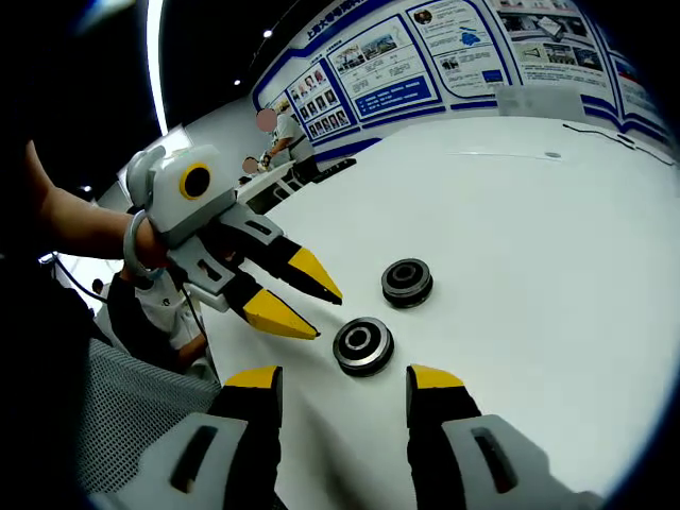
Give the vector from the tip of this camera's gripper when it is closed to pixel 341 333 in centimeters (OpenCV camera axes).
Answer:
(-0.6, -1.0, 3.4)

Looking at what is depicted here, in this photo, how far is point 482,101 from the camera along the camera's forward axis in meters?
1.340

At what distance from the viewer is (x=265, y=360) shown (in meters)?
0.192

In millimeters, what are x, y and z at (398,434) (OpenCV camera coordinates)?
(32, 102, 102)

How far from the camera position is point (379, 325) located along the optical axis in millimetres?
151

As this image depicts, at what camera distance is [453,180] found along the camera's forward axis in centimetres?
32.1

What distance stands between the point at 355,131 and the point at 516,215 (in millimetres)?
3050

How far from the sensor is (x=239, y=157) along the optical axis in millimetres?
3899

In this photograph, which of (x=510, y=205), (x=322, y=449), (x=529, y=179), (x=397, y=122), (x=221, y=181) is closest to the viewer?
(x=322, y=449)

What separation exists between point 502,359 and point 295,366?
0.520 ft

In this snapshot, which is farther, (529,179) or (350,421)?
(529,179)

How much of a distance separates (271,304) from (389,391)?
3.75 inches

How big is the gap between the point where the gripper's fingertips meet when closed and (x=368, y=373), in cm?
2.2

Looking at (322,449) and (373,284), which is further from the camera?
(373,284)

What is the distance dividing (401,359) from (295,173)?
2377 millimetres

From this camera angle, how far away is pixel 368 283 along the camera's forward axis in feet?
0.721

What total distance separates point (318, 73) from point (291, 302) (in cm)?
332.8

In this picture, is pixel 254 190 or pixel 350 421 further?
pixel 254 190

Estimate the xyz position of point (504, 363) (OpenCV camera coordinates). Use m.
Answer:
(0.100, 0.064, 0.104)

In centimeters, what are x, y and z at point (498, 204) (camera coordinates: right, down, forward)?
(19.1, -7.1, 22.4)

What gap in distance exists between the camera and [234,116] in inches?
141.66

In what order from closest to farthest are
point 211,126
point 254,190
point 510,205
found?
point 510,205
point 254,190
point 211,126

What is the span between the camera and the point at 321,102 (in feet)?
8.726

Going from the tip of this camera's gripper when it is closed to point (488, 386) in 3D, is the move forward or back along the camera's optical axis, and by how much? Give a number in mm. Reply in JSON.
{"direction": "back", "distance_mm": 26}

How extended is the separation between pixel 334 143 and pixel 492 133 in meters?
3.115

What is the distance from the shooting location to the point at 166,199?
114 mm

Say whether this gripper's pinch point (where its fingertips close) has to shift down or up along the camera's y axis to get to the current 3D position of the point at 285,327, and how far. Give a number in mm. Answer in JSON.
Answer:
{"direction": "up", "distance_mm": 21}
